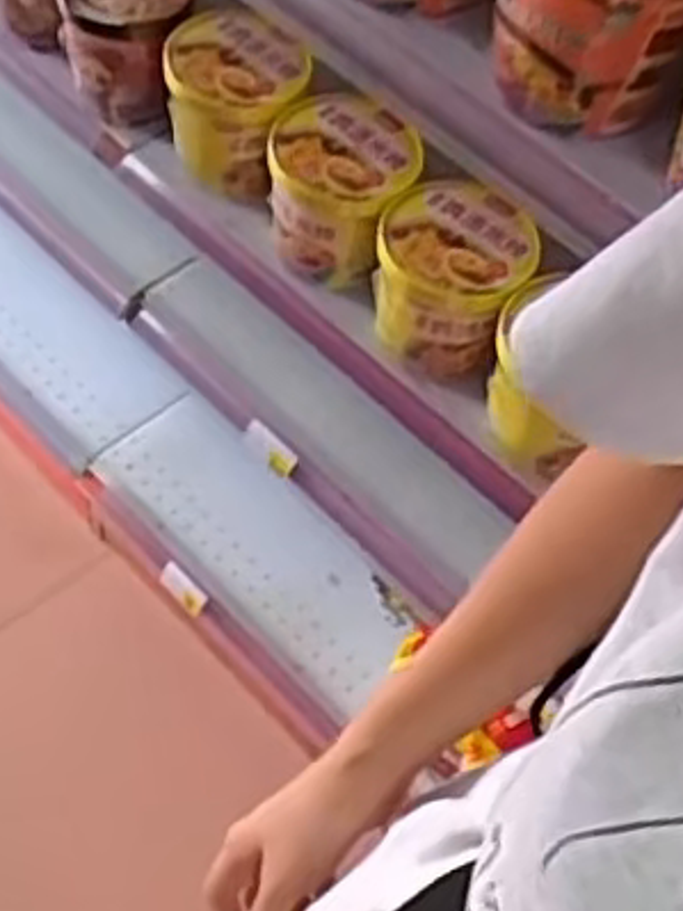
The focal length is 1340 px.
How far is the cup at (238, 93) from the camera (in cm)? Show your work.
Endpoints: (238, 7), (238, 202)
True span ~ 15.9 cm
Span in pixels = 202 - 7 = 195 px
Distance from the camera = focal length * true span / span in pixels = 1340 * 15.9 / 195 = 109.3 cm
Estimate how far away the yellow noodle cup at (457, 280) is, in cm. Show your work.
Endpoints: (457, 176), (457, 383)
True span ~ 15.4 cm
Span in pixels = 383 - 176 = 207 px
Distance from the camera = focal length * true span / span in pixels = 1340 * 15.4 / 207 = 99.7 cm
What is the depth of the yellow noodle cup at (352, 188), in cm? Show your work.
Endpoints: (345, 90), (345, 291)
True span ~ 15.6 cm
Span in pixels = 291 - 90 = 201 px
Distance from the camera = focal length * true span / span in pixels = 1340 * 15.6 / 201 = 104.0 cm
